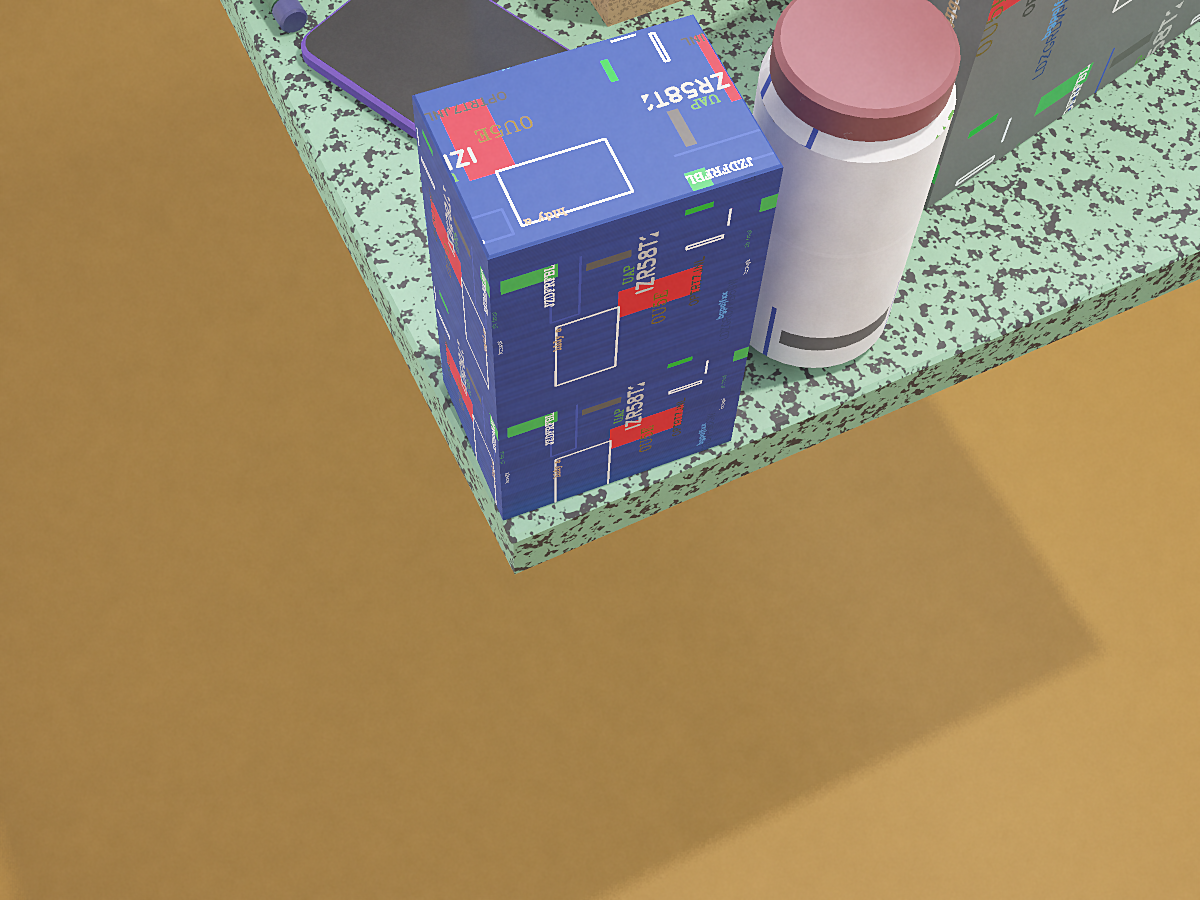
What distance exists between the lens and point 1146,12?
2.188 feet

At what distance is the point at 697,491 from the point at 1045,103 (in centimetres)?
21.9

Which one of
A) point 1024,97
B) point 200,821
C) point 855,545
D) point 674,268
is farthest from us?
point 855,545

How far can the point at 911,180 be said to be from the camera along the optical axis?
0.528 metres

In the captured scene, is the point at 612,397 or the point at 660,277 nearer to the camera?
the point at 660,277

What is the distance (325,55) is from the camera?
0.685m

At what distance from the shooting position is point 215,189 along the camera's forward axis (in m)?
1.649

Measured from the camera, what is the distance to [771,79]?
20.40 inches

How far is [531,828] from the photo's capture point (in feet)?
4.367

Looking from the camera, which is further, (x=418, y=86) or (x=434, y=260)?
(x=418, y=86)

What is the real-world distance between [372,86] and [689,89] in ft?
0.773

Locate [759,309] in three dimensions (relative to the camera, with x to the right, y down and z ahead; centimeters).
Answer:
(5.9, -5.2, 59.8)

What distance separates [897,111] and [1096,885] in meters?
0.992

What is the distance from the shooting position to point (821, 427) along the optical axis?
62.7 cm

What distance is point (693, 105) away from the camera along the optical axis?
477 mm

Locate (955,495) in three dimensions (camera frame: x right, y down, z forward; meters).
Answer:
(0.328, 0.042, 1.495)

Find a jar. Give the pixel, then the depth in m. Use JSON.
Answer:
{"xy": [848, 166], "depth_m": 0.514}

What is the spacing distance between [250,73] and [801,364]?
1.255 meters
